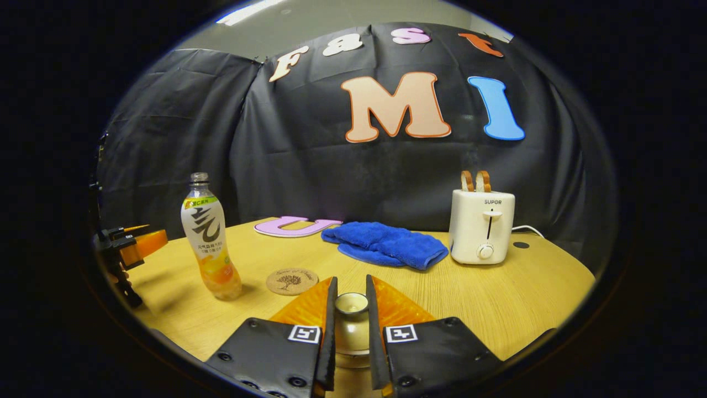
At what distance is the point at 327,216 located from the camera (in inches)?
30.21

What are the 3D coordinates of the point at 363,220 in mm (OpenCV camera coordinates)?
(37, 82, 709)

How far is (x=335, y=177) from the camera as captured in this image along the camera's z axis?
0.712m

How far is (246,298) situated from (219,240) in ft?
0.393

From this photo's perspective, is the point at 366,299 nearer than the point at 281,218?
Yes

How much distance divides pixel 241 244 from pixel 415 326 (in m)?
0.590

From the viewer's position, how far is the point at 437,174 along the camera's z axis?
0.560m

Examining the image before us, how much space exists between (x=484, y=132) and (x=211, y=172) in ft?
4.517

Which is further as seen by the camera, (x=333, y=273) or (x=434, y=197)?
(x=434, y=197)

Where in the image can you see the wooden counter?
[497,298]

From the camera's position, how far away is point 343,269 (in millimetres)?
353

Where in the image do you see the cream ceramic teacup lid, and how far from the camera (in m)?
[351,304], 0.112 m

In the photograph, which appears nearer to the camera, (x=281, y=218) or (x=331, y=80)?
(x=331, y=80)

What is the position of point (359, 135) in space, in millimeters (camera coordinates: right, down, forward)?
(18, -296, 637)

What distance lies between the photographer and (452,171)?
1.756 ft

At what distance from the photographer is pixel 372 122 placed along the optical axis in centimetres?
60.9

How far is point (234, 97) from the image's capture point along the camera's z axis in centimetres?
81.1

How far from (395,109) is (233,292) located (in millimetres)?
747

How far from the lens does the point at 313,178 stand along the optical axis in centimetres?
75.3
